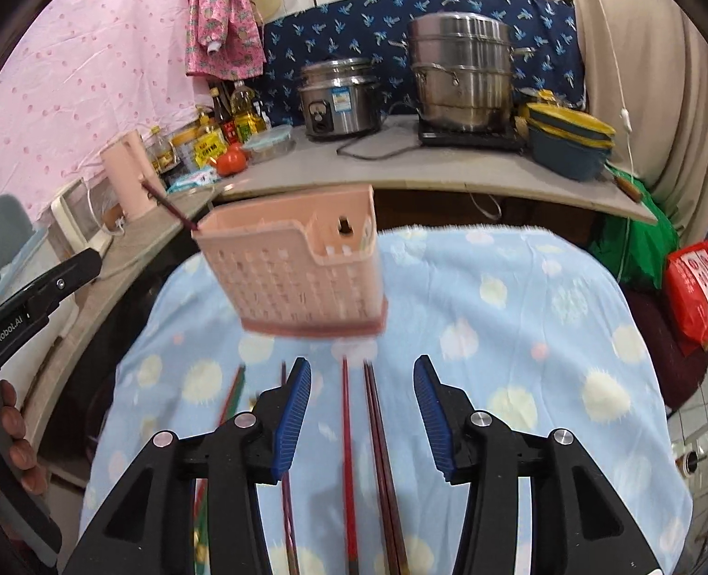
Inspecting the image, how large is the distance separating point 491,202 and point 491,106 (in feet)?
0.861

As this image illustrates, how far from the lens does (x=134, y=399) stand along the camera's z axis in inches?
11.14

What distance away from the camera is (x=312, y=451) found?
0.742ft

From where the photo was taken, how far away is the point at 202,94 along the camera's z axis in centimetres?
82.5

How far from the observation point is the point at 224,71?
31.39 inches

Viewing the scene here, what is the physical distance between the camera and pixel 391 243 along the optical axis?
1.230ft

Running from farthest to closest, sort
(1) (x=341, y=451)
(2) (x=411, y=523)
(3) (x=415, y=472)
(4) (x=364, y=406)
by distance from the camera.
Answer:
(4) (x=364, y=406) > (1) (x=341, y=451) > (3) (x=415, y=472) > (2) (x=411, y=523)

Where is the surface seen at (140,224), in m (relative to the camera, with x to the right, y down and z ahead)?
(-0.559, -0.169, 0.584)

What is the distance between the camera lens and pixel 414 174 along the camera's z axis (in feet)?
1.765

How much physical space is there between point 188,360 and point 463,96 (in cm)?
74.3

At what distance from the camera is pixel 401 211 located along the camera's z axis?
0.645 meters

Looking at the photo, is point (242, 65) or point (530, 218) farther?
point (242, 65)

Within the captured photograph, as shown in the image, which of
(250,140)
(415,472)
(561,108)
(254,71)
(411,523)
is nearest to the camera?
(411,523)

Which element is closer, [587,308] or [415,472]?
[415,472]

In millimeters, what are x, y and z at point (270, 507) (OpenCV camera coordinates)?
(-75, 191, 188)

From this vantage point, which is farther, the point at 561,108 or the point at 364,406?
the point at 561,108

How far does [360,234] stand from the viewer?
0.289m

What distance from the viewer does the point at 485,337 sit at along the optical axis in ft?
0.899

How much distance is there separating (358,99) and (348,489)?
0.872 m

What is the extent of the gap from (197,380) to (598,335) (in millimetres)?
471

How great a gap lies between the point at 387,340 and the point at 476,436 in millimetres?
235

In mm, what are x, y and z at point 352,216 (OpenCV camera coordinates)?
(-2, -70, 278)

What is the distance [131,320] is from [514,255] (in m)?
0.811
